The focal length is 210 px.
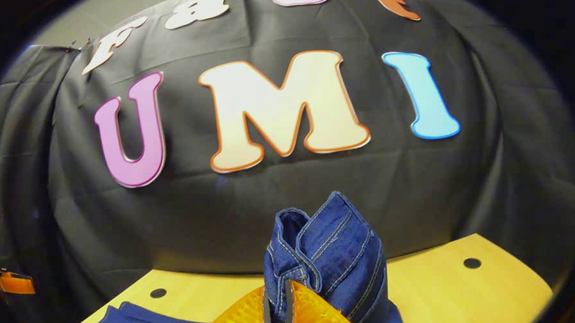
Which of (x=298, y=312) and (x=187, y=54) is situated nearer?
(x=298, y=312)

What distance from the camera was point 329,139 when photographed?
462 millimetres

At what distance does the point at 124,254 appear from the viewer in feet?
1.661

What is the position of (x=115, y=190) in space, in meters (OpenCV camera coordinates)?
(-0.537, 0.076, 0.478)

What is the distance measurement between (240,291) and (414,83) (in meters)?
0.778

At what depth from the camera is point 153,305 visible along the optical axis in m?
0.329

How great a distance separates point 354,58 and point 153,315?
2.966 ft

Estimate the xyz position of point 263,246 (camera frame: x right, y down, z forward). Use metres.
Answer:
(-0.061, 0.246, 0.486)

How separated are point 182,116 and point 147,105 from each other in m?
0.115

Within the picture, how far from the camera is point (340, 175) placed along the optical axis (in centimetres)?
46.4

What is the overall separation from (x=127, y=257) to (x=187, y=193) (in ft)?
1.433

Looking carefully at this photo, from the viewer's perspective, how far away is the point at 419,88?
448 mm

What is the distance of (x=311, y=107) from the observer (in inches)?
18.32

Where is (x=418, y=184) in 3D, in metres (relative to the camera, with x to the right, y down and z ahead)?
(0.332, 0.052, 0.451)

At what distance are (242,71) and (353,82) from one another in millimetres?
274

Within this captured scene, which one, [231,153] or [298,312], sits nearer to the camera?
[298,312]

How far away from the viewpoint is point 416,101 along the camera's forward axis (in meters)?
0.449

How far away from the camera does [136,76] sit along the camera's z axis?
18.50 inches

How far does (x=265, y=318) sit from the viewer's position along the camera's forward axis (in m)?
0.073

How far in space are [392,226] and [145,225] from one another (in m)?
0.706
